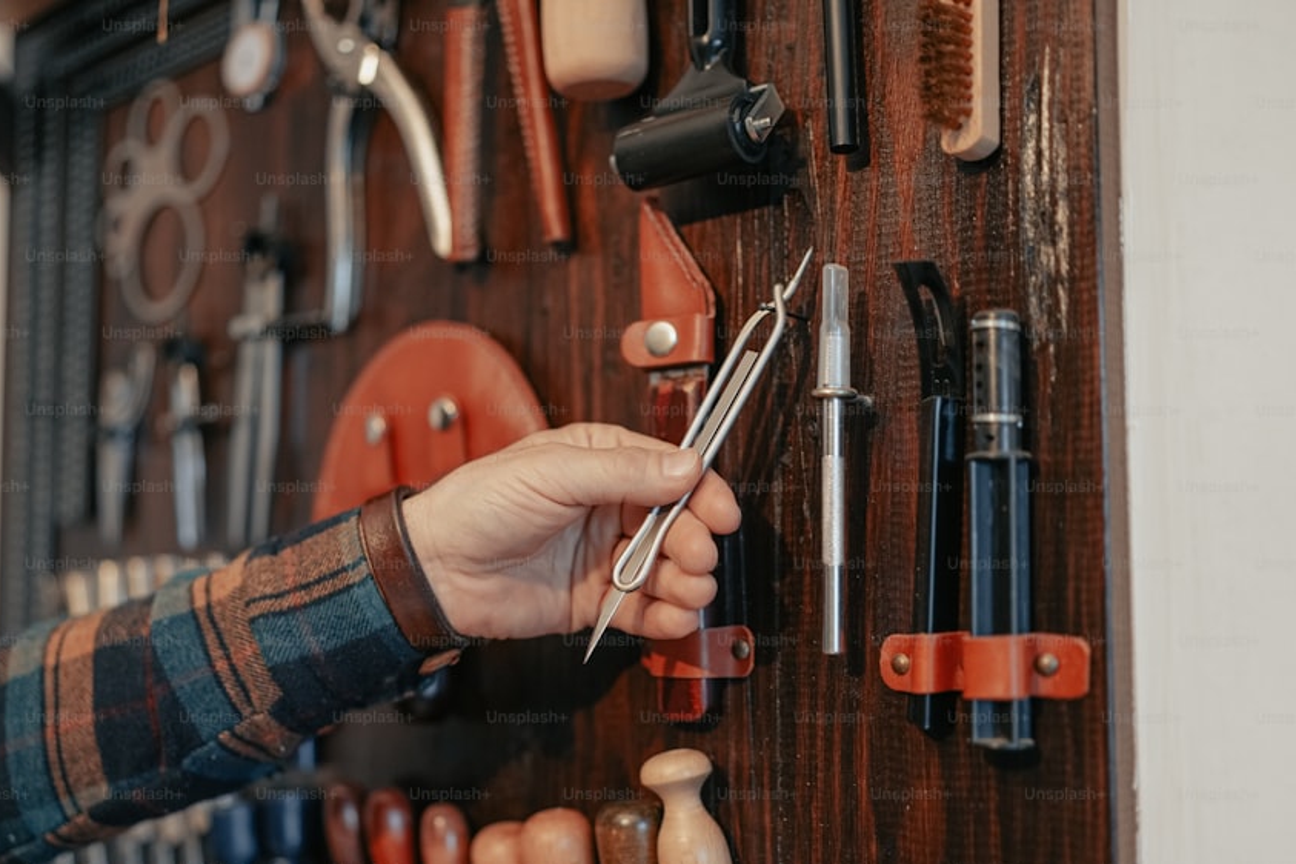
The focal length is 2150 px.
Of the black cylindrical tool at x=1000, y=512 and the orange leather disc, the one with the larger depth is the orange leather disc.
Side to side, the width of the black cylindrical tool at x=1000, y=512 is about 1.9 cm.
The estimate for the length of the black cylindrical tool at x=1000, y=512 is 14.9 cm.
